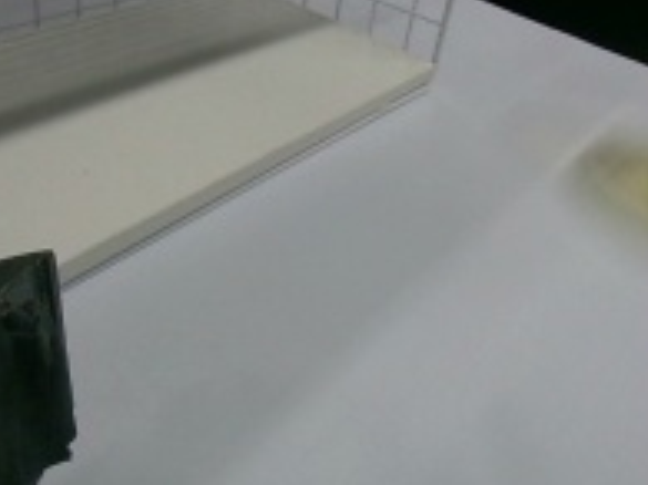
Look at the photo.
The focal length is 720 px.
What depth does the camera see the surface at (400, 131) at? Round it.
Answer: Approx. 15 inches
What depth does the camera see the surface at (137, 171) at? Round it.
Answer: Approx. 11 inches
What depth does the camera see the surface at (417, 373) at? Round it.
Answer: Approx. 10 inches
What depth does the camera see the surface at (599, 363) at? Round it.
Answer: Approx. 10 inches
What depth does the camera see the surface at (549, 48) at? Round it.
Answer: Approx. 21 inches
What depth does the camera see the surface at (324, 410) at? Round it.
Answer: Approx. 9 inches
